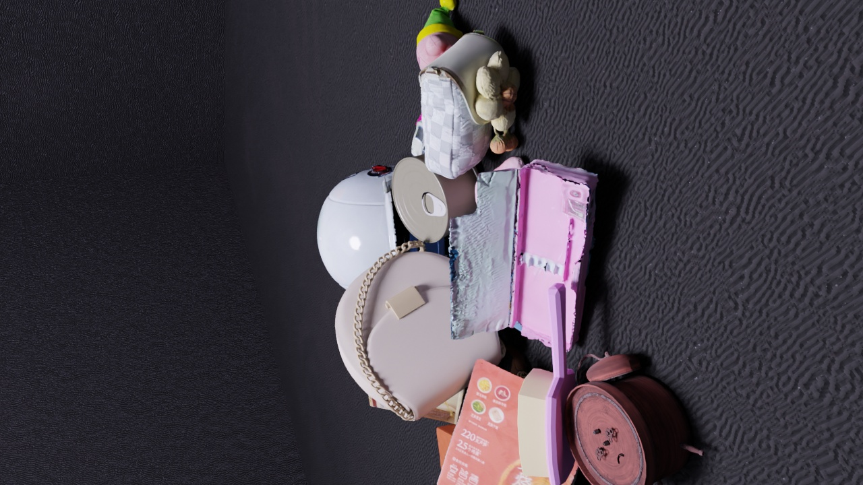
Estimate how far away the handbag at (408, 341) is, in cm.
86.2
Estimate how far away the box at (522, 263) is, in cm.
69.7
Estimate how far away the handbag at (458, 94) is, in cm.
78.4
